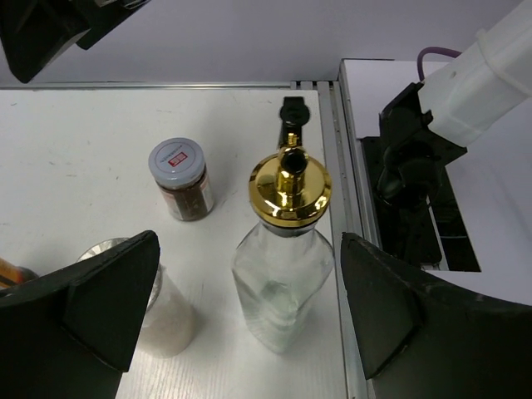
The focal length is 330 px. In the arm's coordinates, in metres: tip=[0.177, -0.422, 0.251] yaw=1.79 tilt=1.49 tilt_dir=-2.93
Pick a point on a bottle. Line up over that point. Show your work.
Bottle: pixel (283, 261)
Going straight down, the gripper lands at: (251, 274)
Offset right in the picture ≈ 0.018 m
Offset up in the picture ≈ -0.001 m
Picture right, in the arm's axes = (cos(yaw), sin(yaw)) = (cos(1.79), sin(1.79)) = (-0.217, 0.976)
Picture up, in the arm's axes = (-sin(yaw), cos(yaw)) = (-0.976, -0.217)
Move = offset right × picture right + offset up × picture up = 0.018 × (-0.217, 0.976) + (-0.001) × (-0.976, -0.217) = (-0.003, 0.018) m
Target = tip + move = (0.177, -0.422) + (-0.003, 0.018) = (0.174, -0.404) m
Distance to move = √((-0.003)² + 0.018²) = 0.018 m
Lined up to begin with (within 0.02 m)? 0.018 < 0.02, so yes
